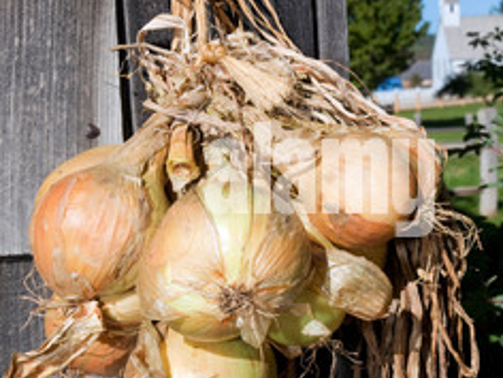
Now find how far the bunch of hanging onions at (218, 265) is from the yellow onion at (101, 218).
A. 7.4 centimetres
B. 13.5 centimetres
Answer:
A
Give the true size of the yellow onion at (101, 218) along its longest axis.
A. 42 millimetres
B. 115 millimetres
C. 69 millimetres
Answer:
B
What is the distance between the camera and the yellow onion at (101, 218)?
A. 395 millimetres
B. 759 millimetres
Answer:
B
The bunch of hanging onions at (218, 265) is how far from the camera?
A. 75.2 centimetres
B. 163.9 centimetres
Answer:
A
